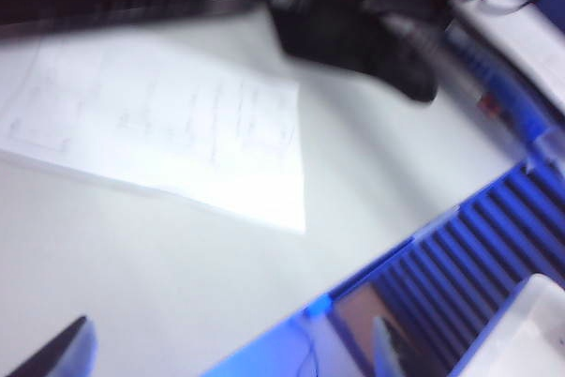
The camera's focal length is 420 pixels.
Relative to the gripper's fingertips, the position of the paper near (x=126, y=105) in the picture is higher.
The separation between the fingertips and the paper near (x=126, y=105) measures 32.5 cm.
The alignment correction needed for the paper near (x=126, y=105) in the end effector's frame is 12.6 cm left and 7.0 cm down.
